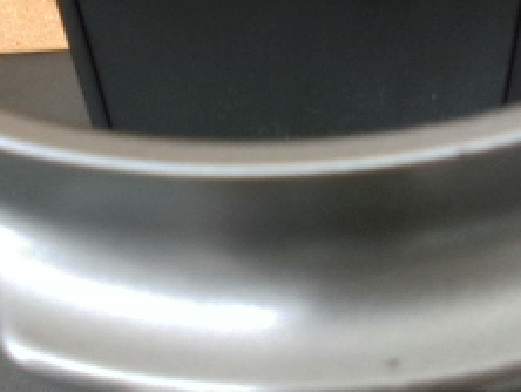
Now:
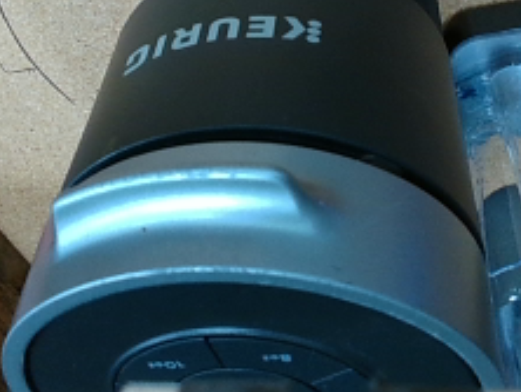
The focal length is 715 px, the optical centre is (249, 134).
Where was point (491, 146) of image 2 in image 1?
out of view
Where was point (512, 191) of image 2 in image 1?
out of view
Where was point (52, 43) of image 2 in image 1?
out of view
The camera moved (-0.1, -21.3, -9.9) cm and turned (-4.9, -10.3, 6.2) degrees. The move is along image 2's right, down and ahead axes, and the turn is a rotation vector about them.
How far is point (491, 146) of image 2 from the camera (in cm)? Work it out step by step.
Same point in image 1: out of view, so can't triangulate
Estimated depth ≈ 39.6 cm
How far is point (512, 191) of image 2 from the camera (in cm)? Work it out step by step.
Same point in image 1: out of view, so can't triangulate
Estimated depth ≈ 37.2 cm
